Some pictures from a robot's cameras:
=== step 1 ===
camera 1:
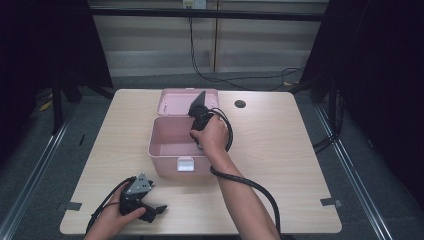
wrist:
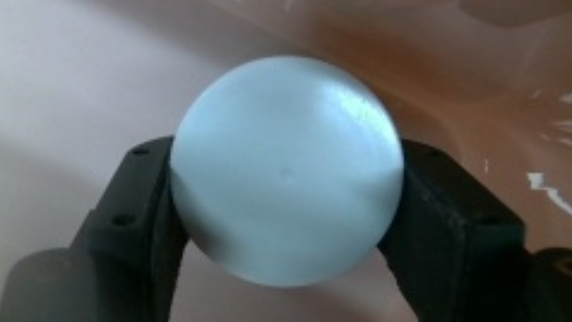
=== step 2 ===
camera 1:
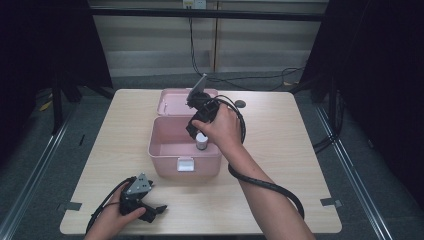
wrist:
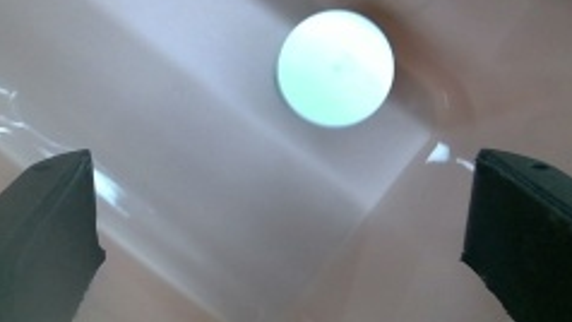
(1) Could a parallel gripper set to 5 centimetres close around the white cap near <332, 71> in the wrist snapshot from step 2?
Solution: yes
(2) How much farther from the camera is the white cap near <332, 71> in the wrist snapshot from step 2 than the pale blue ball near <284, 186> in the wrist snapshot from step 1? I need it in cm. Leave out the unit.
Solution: 9.4
